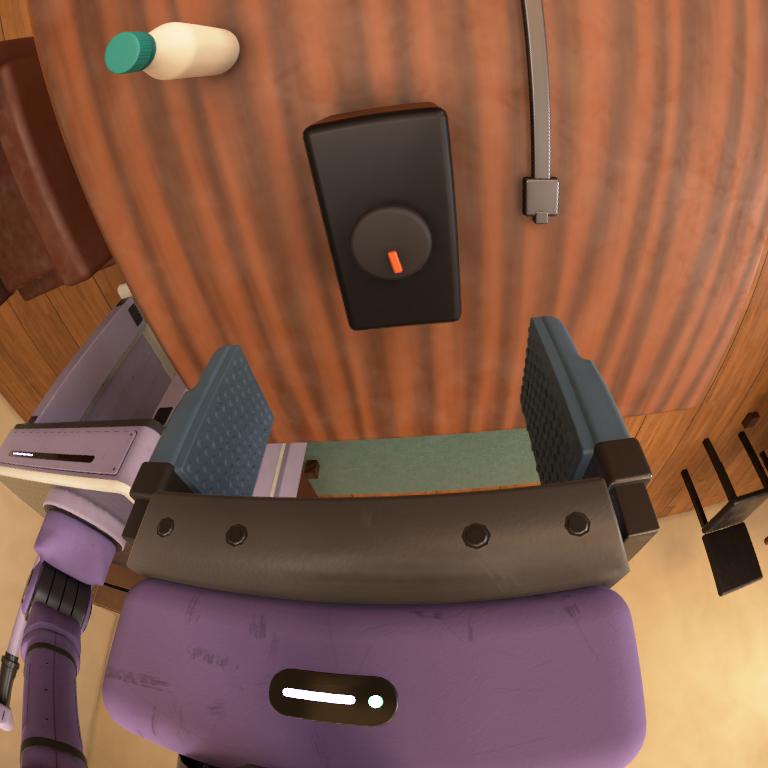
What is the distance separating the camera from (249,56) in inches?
9.19

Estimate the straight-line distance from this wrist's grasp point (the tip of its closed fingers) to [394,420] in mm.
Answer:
429

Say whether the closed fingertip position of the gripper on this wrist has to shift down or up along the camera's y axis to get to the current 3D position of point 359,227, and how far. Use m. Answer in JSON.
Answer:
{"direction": "up", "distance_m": 0.101}

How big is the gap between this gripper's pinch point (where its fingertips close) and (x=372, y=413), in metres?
0.42

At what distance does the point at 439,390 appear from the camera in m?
0.51

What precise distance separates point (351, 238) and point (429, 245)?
0.05 metres

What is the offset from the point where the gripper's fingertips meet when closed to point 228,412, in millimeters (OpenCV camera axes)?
(-50, 13, -17)

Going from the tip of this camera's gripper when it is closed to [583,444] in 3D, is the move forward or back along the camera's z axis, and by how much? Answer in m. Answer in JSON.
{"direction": "back", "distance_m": 0.055}

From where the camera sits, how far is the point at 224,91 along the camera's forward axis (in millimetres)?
255

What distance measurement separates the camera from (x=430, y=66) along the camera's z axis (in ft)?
0.80

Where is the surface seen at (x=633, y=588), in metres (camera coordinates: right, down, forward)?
(1.973, 1.617, 2.302)

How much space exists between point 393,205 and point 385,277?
2.15 inches

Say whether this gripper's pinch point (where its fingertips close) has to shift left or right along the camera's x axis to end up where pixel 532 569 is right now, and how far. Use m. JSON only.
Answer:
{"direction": "right", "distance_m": 0.023}

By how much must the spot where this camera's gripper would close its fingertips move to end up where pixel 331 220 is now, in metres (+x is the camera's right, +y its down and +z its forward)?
(-0.039, -0.116, 0.131)

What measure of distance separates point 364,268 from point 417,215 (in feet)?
0.18

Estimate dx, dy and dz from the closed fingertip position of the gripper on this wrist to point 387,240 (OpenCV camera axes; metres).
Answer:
(0.002, -0.094, 0.119)

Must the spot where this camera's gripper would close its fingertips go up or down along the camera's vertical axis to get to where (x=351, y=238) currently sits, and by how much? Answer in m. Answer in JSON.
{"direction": "up", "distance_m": 0.096}

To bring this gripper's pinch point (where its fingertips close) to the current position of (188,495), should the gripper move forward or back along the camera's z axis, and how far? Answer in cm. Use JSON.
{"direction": "back", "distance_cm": 5.9}

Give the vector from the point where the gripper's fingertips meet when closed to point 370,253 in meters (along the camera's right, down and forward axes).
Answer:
(-0.010, -0.087, 0.127)

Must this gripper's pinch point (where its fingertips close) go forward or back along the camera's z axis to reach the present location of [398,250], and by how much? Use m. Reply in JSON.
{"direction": "forward", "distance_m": 0.124}
